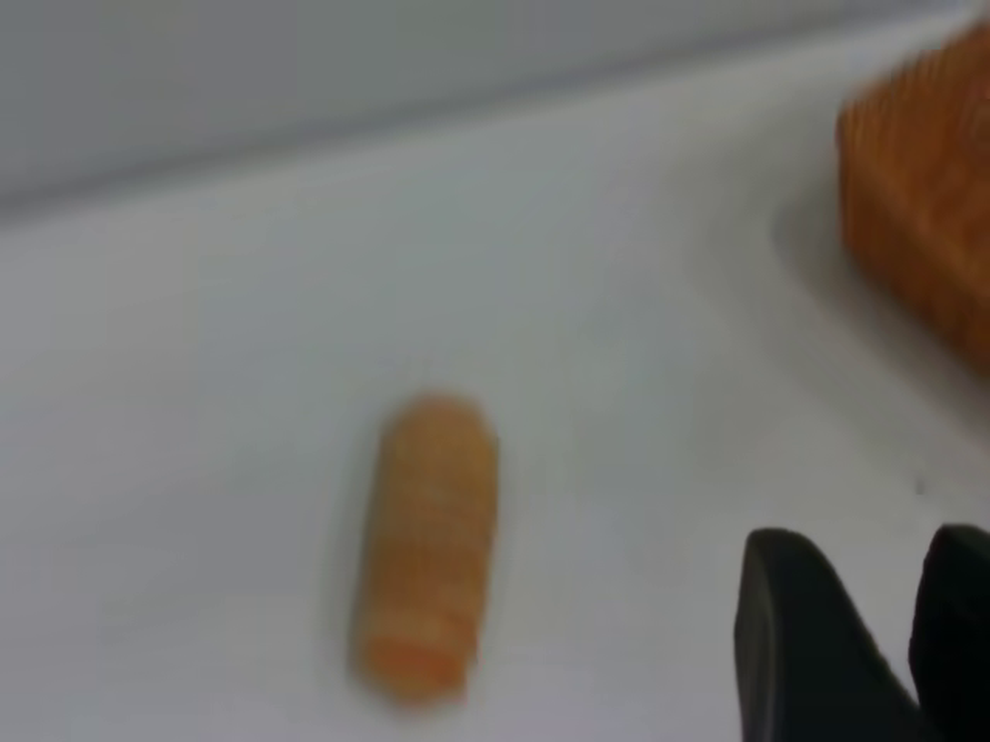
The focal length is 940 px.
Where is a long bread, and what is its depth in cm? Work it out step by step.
Position in the image: (426, 541)
Opposite edges: (406, 704), (449, 396)
Span in the image = √((449 − 406)² + (704 − 396)²) = 311 px
True span ≈ 15.2 cm
Distance = focal length × true span ÷ span in the image = 940 × 15.2 ÷ 311 = 45.9 cm
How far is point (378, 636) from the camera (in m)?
0.412
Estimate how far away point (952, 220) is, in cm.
58.2
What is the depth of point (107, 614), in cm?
44.4
